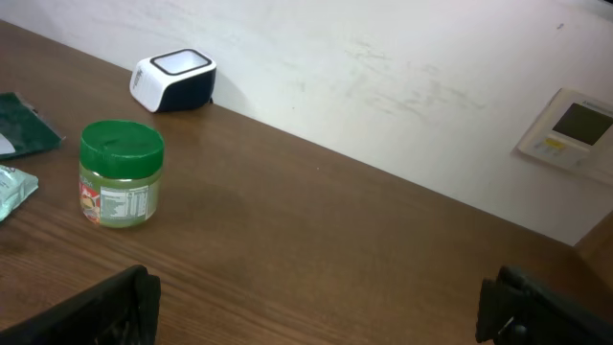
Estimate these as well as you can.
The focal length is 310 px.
If the jar were nudged slightly leftward in the image, would it get farther sideways from the green packet seen at (29, 137)?
(A) no
(B) yes
A
If the image were rotated by four quarter turns, would the green packet seen at (29, 137) sit on the right or left?
(A) right
(B) left
B
On a round trip from its current spot to the jar and back, does the gripper's return leg head left in the camera view?
(A) no
(B) yes
A
